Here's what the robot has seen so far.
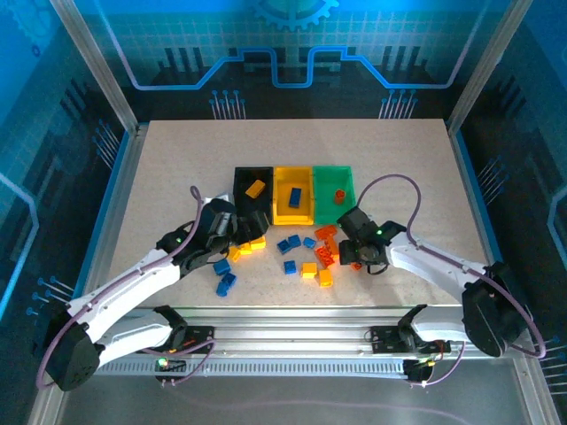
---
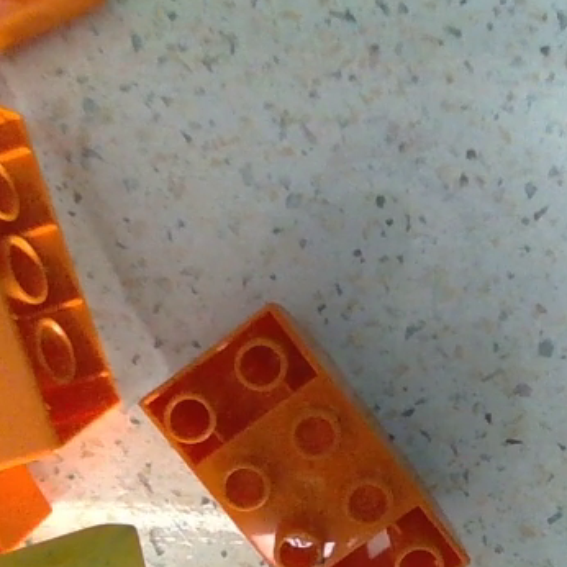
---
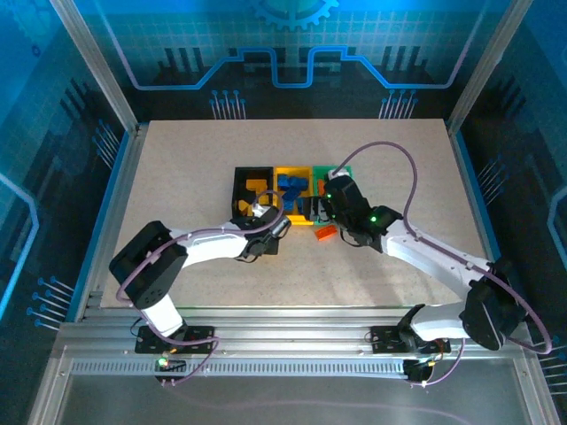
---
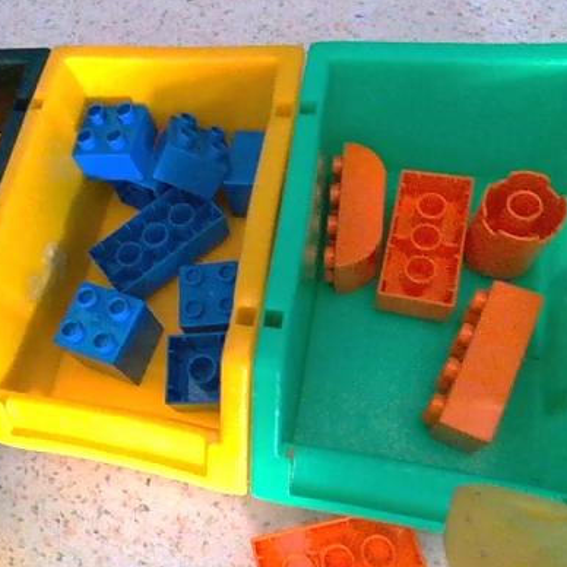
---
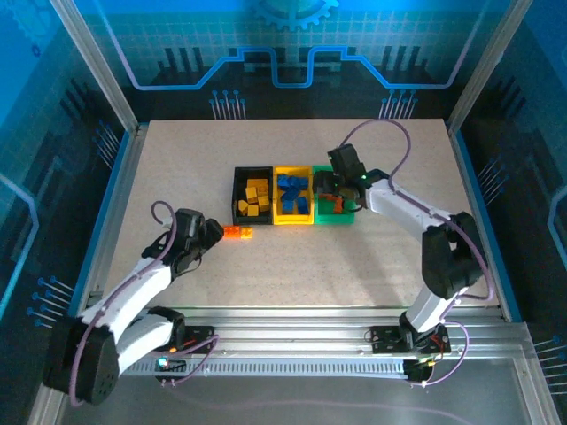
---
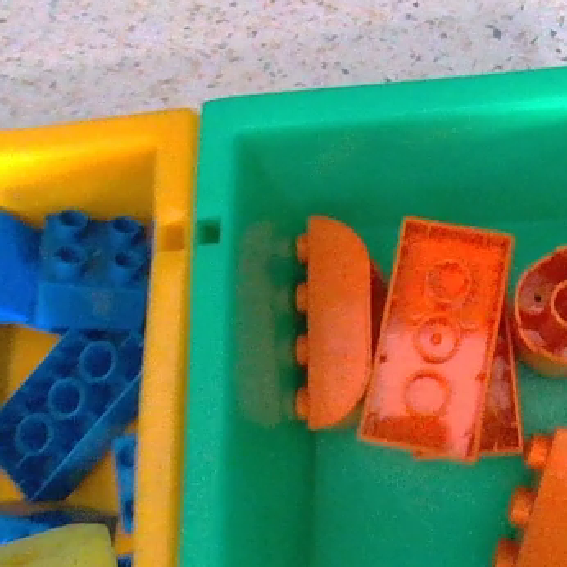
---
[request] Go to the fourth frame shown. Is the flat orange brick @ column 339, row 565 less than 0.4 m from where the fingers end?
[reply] Yes
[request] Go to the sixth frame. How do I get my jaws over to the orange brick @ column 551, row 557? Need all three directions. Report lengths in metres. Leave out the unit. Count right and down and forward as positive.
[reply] [+0.048, +0.055, +0.052]
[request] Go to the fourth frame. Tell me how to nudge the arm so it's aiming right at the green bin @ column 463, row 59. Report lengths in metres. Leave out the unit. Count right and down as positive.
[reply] [+0.098, -0.061]
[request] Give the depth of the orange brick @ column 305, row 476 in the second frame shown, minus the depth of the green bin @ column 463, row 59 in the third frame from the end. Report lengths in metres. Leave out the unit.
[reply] -0.097
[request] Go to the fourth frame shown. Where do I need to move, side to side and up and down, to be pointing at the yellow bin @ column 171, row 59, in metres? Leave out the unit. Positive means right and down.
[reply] [-0.016, -0.058]
